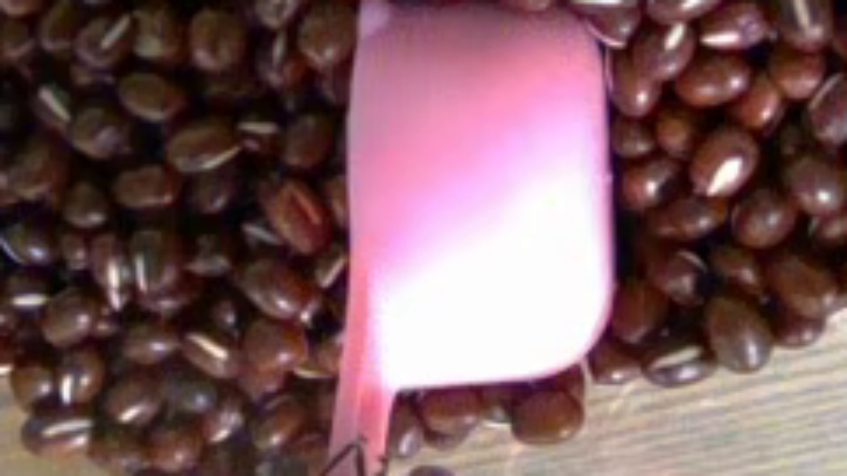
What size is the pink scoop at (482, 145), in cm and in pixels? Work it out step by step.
Actual size ≈ 3.6 cm
Endpoints: (470, 384), (490, 4)
Apparent size = sqrt((490 - 470)^2 + (384 - 4)^2) = 381 px
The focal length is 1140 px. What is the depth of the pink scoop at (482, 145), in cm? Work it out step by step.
Distance from the camera = focal length * actual size / apparent size = 1140 * 3.6 / 381 = 10.8 cm
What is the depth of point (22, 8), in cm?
11.6
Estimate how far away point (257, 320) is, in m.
0.120
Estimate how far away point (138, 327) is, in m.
0.124
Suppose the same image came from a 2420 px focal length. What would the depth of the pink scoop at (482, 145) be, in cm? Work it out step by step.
Distance from the camera = focal length * actual size / apparent size = 2420 * 3.6 / 381 = 22.9 cm
